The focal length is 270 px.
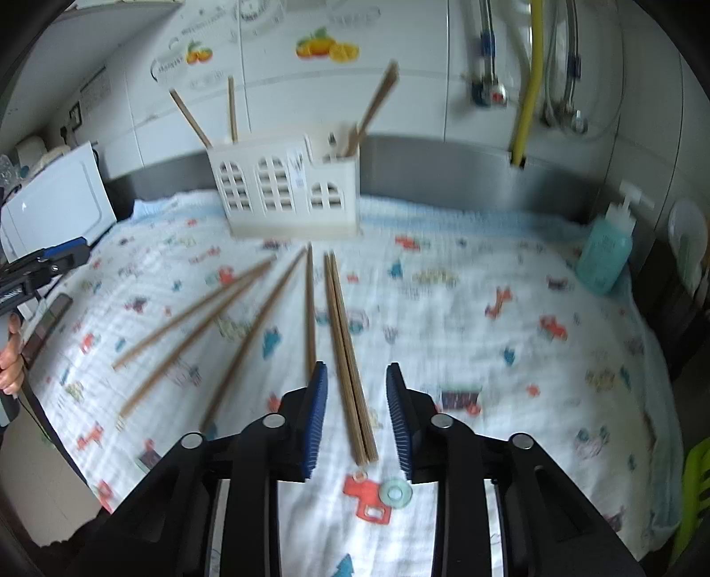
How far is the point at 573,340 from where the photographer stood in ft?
0.713

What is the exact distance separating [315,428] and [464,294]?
23.1 centimetres

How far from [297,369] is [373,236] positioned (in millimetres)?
211

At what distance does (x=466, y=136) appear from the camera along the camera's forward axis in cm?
34.5

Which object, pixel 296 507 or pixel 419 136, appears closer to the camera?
pixel 296 507

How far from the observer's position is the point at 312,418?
8.1 centimetres

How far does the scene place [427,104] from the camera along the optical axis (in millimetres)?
324

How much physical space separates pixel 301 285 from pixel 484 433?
22.4cm

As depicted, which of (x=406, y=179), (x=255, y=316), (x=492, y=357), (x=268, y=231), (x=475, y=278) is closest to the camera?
(x=492, y=357)

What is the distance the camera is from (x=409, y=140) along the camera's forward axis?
1.165ft

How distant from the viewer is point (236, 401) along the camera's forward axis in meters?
0.193

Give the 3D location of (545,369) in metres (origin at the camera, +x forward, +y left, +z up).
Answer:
(0.199, -0.174, -0.061)

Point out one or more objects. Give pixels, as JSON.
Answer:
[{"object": "white appliance", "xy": [53, 209]}, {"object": "teal soap bottle", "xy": [606, 258]}]

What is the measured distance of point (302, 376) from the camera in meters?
0.211

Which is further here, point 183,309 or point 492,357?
point 183,309

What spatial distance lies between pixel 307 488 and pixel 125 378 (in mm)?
217

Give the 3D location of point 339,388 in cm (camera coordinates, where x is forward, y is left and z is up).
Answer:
(20.4, 1.1, -6.6)

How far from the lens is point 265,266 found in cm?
31.1
